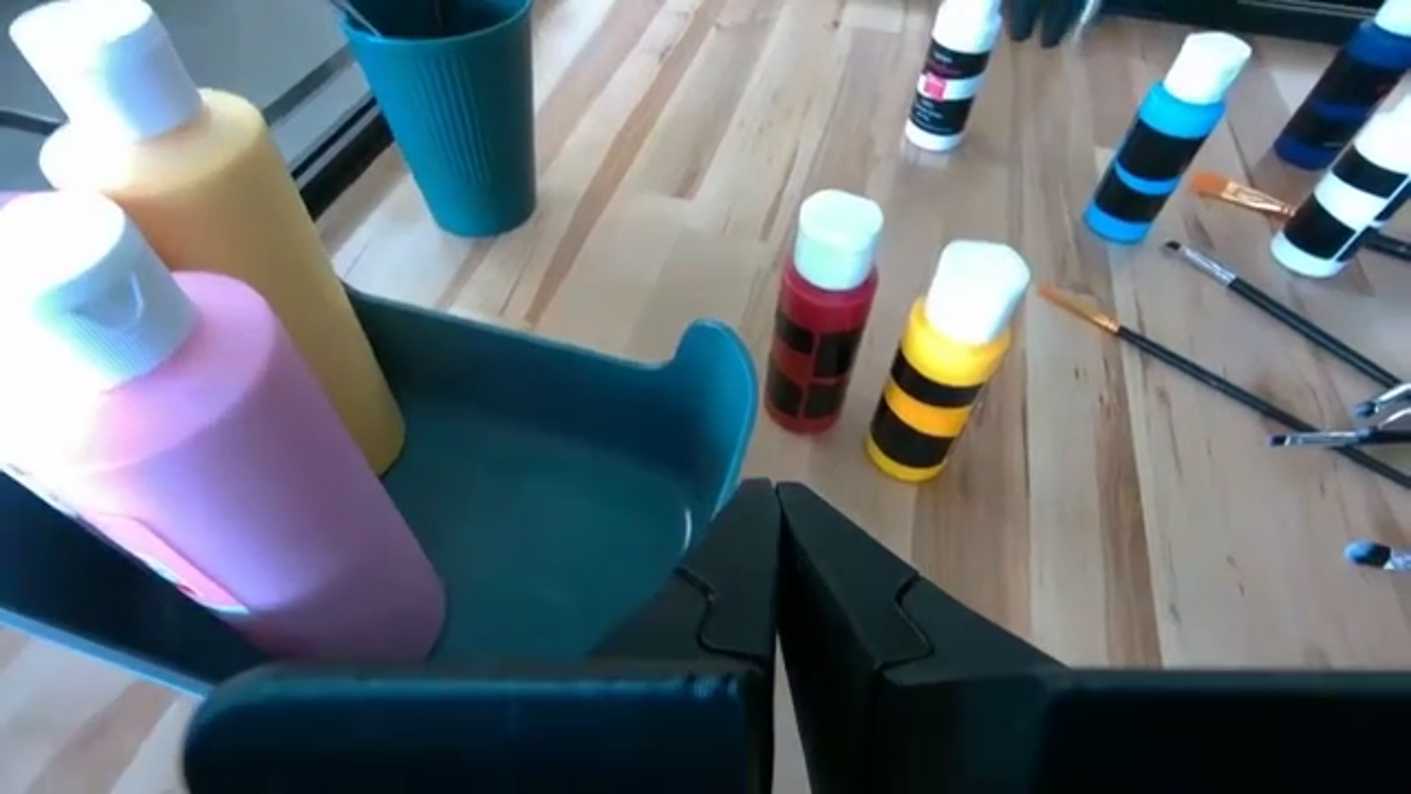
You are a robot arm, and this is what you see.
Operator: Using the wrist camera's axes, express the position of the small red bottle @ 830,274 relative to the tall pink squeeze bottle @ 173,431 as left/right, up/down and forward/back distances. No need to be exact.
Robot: 0.14m right, 0.05m up and 0.11m forward
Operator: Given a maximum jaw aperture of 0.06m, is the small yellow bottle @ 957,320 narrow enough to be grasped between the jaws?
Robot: yes
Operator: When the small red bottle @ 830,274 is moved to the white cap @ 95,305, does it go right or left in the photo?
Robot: left
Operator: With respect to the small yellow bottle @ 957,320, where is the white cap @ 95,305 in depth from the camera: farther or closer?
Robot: closer
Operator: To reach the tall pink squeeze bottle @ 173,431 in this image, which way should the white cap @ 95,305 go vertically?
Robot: down
